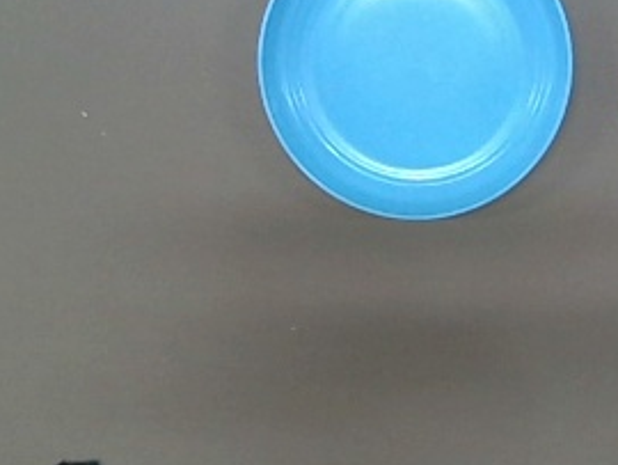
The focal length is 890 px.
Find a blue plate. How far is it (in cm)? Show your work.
Pixel: (415, 42)
Opposite edges: (259, 62), (571, 62)
Apparent size = 571 - 259 = 312 px
Actual size ≈ 19.6 cm
Distance = focal length * actual size / apparent size = 890 * 19.6 / 312 = 55.9 cm
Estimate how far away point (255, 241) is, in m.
0.604
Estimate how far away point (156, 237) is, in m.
0.606
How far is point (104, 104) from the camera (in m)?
0.592
